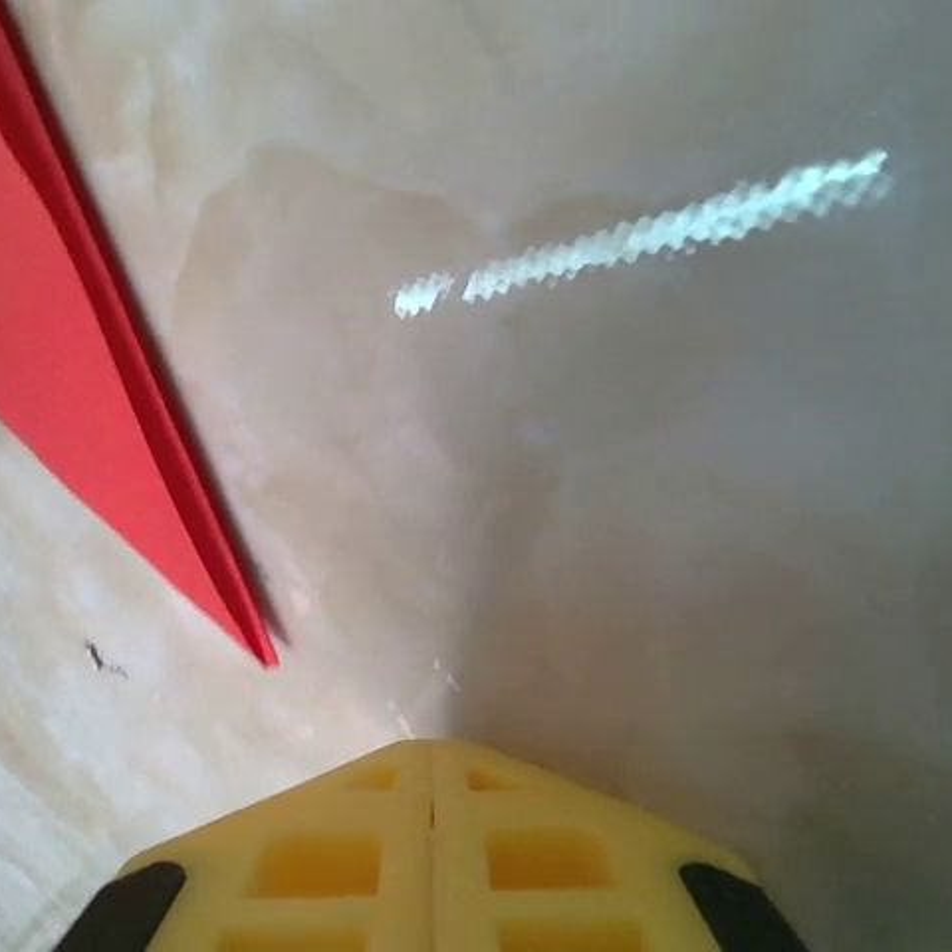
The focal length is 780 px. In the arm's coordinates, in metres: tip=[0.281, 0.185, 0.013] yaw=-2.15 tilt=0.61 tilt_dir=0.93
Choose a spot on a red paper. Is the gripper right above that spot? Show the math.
Red paper: pixel (6, 286)
Where the gripper would land: (451, 764)
Error right in the image ≈ -0.074 m
Error up in the image ≈ 0.052 m
Image right, in the arm's axes = (cos(yaw), sin(yaw)) = (cos(-2.15), sin(-2.15)) = (-0.547, -0.837)
Image up, in the arm's axes = (-sin(yaw), cos(yaw)) = (0.837, -0.547)
Move = error right * image right + error up * image up = -0.074 * (-0.547, -0.837) + 0.052 * (0.837, -0.547) = (0.084, 0.033) m
Target = tip + move = (0.281, 0.185) + (0.084, 0.033) = (0.365, 0.218) m
Distance to move = sqrt(0.084^2 + 0.033^2) = 0.090 m
Lined up (within 0.02 m)? 0.090 >= 0.02, so no
